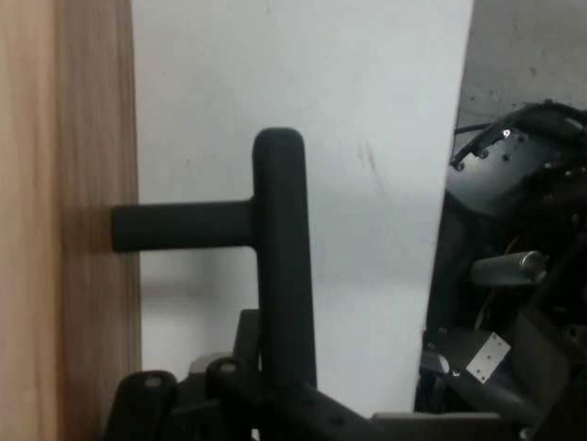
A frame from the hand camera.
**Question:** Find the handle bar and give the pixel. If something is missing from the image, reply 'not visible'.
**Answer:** x=283, y=260

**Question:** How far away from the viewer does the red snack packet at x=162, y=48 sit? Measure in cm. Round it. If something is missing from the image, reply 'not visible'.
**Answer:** not visible

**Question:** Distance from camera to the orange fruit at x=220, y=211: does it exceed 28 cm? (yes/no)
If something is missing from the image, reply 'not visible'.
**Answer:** not visible

